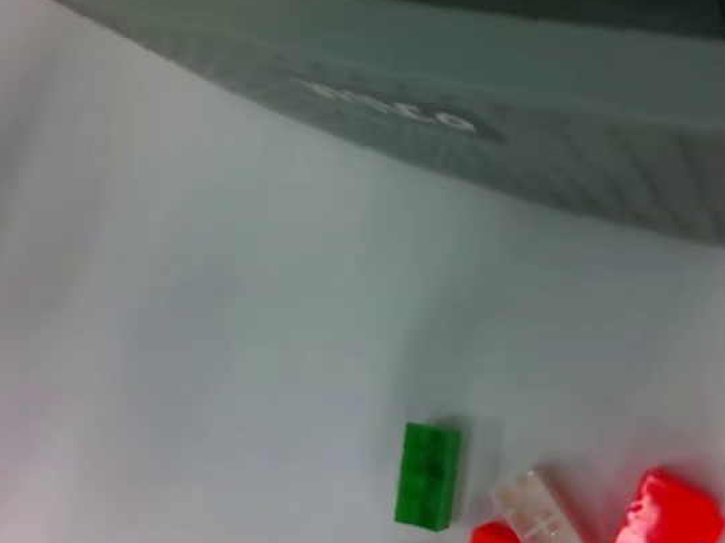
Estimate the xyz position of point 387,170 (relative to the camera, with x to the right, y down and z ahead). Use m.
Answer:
(0.009, -0.036, 0.290)

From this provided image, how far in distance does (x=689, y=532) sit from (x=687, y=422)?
31 mm

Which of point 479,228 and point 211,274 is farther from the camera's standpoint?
point 211,274

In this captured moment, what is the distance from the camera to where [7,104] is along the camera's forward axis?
1.283ft

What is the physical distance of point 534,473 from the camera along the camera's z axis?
0.802 feet

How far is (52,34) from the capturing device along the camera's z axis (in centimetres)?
38.3

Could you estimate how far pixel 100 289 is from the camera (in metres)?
0.346

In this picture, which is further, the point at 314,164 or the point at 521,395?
the point at 314,164

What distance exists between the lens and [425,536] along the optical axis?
264 millimetres

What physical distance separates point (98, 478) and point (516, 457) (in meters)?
0.175

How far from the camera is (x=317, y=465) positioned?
28.6cm

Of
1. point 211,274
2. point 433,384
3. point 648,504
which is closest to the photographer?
point 648,504

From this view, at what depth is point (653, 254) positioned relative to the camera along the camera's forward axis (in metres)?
0.243

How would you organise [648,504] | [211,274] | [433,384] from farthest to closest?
[211,274]
[433,384]
[648,504]

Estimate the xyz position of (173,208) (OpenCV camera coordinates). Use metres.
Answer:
(-0.076, -0.025, 0.334)

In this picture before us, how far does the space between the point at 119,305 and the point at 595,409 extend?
196 mm

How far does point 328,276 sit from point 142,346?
0.290ft

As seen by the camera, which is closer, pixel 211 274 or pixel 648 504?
pixel 648 504

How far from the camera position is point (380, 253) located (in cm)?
28.6

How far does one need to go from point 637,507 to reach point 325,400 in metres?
0.110

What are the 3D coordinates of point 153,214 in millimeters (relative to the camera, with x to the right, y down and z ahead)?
(-86, -24, 338)

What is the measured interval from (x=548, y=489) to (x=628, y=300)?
61 mm

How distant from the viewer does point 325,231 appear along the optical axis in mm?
298
